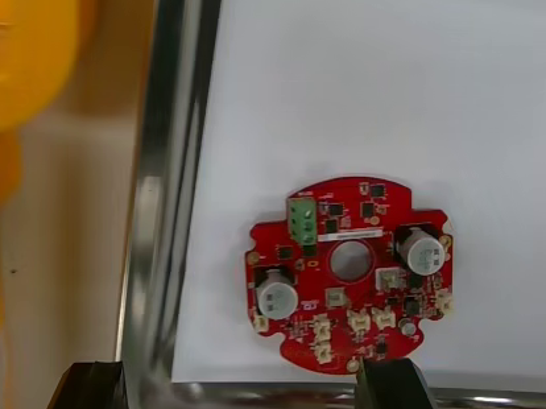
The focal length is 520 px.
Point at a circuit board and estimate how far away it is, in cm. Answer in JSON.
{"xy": [340, 275], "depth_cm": 22.6}
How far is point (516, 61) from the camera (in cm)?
21.2
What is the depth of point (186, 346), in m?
0.237
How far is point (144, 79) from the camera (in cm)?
17.2
